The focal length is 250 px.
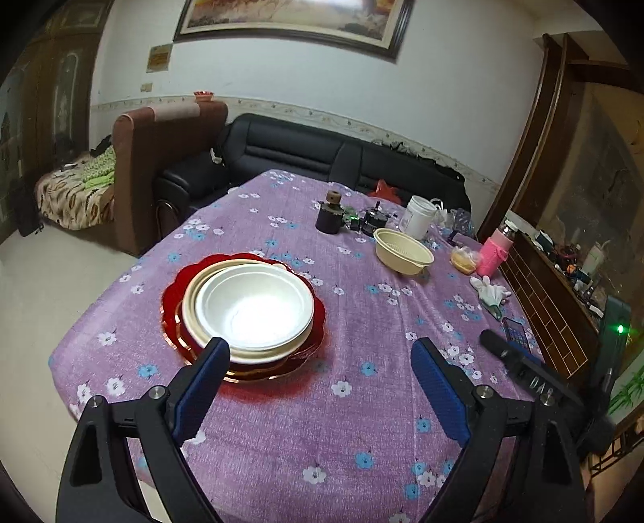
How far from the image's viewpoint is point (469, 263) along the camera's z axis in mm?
608

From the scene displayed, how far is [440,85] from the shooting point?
4.166ft

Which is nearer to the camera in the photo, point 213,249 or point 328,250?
point 213,249

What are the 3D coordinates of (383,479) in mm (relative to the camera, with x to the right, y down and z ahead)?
(68, 223, 187)

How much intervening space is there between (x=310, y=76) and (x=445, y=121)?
105.8 centimetres

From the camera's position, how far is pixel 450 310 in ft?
1.51

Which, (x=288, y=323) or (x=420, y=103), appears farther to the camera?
(x=420, y=103)

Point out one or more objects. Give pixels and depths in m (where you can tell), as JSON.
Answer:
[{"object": "white bowl", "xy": [254, 306], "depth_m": 0.306}, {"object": "red scalloped plate", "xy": [173, 294], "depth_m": 0.262}, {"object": "cream bowl", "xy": [403, 252]}]

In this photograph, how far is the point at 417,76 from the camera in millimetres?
1269

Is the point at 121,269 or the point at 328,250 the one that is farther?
the point at 121,269

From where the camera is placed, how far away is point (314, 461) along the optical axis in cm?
19.5

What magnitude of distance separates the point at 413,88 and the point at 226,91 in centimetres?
144.0

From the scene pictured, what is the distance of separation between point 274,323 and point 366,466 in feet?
0.66

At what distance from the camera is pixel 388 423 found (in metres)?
0.25

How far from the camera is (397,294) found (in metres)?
0.46

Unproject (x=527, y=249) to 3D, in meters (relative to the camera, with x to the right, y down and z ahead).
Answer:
(1.166, -0.123, 1.024)

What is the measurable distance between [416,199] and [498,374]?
505 millimetres

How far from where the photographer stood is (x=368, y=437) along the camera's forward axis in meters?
0.23
